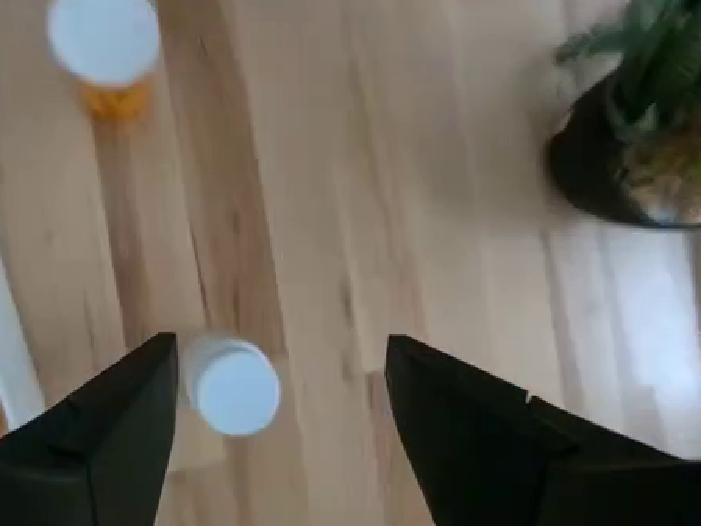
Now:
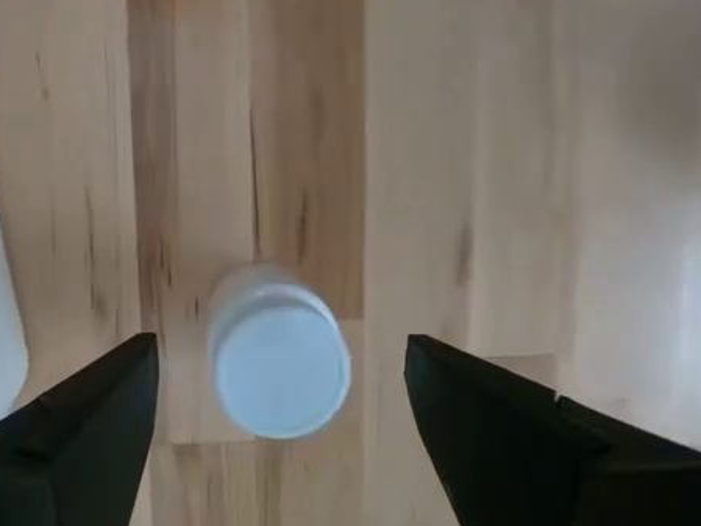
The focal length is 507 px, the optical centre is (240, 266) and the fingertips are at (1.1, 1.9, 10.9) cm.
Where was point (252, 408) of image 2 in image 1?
[224, 418]
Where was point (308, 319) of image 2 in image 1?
[251, 359]
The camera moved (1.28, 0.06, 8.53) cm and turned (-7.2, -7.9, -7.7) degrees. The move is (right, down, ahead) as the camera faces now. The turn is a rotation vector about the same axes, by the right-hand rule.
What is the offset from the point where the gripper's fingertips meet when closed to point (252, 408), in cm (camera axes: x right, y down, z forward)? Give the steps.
In image 1: (224, 418)
Lens distortion: small
Corrected for the turn = (224, 418) rotated by (7.2, 7.9, 7.7) degrees = (278, 352)
Disparity in y = 352 - 408 = -56 px
Pixels from centre = 352 - 266 = 86 px
Depth = (focal length · move down - pixels from centre · move ahead) / disparity = (507 · 0.06 - 86 · 8.53) / (-56) = (30.42 - 733.58) / (-56) = -703.16 / (-56) = 12.6 cm
Right of the camera = (x - centre x) · depth / focal length = (252 - 240) · 12.6 / 507 = 0.3 cm
Down from the camera = (y - centre y) · depth / focal length = (408 - 266) · 12.6 / 507 = 3.5 cm
From the fingertips = (right, down, depth) - fingertips = (0.3, 3.5, 12.6) - (1.1, 1.9, 10.9) = (-0.8, 1.6, 1.7) cm
Would the fingertips close on that exact spot? no
